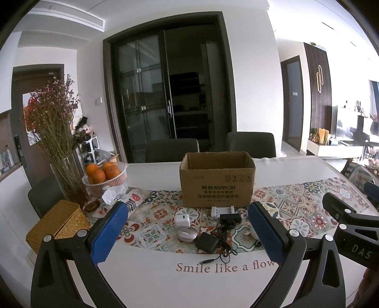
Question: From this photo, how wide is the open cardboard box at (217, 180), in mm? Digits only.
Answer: 224

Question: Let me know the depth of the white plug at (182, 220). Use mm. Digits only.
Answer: 390

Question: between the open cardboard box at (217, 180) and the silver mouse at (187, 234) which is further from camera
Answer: open cardboard box

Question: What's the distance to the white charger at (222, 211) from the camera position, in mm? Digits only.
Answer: 449

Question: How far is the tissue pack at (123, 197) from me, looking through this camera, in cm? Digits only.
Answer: 47.5

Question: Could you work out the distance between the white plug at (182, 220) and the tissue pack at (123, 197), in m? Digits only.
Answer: 0.235

